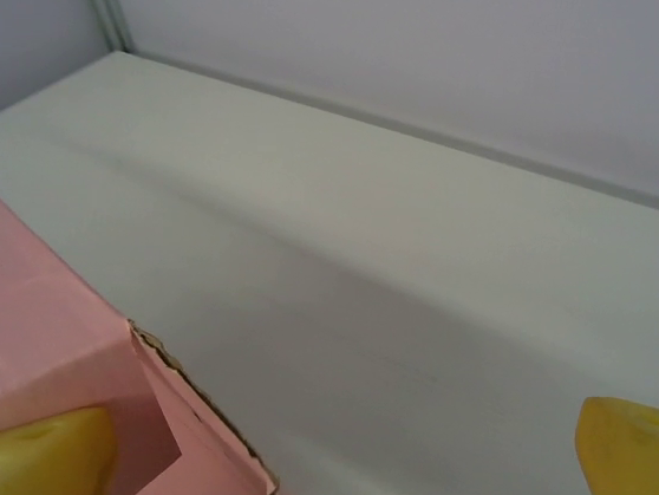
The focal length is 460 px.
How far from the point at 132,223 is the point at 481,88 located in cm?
37.3

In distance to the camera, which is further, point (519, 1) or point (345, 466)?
point (519, 1)

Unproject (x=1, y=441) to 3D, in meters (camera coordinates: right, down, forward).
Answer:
(-0.055, 0.032, 0.077)

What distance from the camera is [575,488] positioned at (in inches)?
10.86

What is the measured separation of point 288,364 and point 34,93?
54.9 cm

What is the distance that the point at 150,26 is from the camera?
694mm

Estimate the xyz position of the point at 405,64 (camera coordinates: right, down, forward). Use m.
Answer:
(0.083, -0.199, 0.498)

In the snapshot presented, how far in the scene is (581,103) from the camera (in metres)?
0.420

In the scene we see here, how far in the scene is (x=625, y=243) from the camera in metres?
0.400

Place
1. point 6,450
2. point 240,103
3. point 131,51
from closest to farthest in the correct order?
point 6,450
point 240,103
point 131,51

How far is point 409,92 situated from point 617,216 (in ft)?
0.820

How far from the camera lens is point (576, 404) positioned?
30.9 cm

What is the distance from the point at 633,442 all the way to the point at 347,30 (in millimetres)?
514

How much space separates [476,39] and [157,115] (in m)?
0.380

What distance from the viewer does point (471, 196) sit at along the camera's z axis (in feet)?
1.472

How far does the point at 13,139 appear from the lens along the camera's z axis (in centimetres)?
54.8

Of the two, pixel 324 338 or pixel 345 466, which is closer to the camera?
pixel 345 466

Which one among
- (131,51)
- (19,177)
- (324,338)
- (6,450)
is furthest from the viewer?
(131,51)

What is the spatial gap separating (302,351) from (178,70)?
0.482 meters

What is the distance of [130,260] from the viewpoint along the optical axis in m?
0.413

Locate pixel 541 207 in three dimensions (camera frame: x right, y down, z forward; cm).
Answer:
(20.2, -3.8, 43.4)

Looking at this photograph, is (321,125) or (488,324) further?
(321,125)

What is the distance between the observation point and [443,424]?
1.001ft
